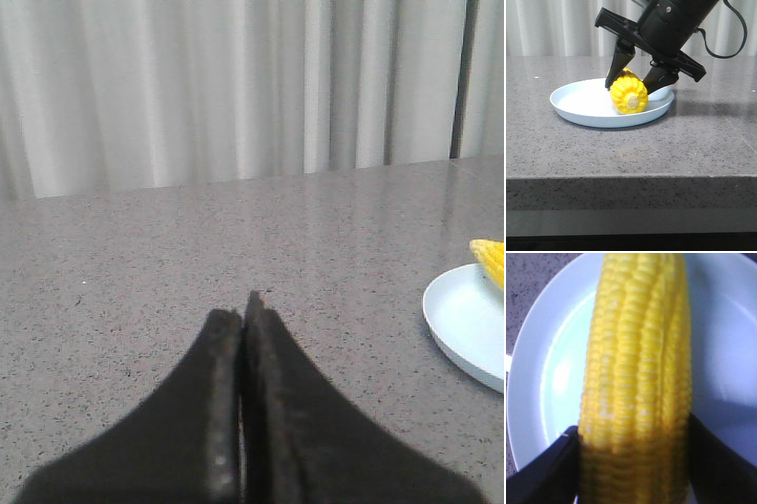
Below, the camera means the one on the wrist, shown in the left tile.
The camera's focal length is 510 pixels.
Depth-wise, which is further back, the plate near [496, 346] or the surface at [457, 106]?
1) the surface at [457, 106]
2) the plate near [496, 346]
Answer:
1
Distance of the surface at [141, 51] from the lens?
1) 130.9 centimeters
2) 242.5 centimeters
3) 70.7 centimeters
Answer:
3
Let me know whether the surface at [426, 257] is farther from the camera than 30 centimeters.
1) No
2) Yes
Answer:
2
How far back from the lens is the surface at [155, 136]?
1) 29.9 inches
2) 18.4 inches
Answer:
1
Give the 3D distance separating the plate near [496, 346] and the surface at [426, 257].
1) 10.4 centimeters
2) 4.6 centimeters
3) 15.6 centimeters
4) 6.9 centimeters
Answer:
3
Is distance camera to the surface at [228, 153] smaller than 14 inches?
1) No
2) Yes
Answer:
1
